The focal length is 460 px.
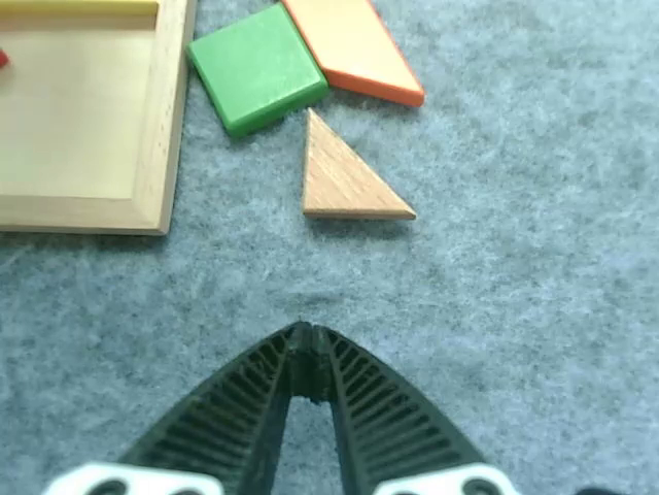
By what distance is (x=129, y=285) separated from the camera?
148 mm

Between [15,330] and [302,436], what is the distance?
0.095 meters

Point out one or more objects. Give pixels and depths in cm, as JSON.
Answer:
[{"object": "plain wood triangle", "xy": [340, 180], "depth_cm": 14.4}, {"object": "orange parallelogram", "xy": [355, 46], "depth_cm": 15.4}, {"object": "green square", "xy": [258, 67], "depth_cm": 15.3}]

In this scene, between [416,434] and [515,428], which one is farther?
[515,428]

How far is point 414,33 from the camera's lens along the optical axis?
0.166 meters

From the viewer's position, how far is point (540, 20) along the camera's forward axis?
0.166 m

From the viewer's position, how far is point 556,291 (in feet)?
0.479

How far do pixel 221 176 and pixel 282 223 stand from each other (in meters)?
0.026

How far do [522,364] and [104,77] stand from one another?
166 millimetres

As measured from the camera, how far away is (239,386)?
0.101m

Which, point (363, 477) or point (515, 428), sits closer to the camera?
point (363, 477)

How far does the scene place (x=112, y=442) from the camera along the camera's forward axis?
0.453ft

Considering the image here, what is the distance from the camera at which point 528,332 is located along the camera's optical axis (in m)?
0.144

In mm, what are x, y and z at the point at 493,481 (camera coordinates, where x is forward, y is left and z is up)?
(75, -25, -38)

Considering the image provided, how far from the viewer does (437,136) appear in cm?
15.7

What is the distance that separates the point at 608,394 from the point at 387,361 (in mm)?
66

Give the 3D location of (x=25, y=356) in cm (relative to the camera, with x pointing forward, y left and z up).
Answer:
(14.3, 9.7, -3.3)

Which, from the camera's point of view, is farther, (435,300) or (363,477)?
(435,300)
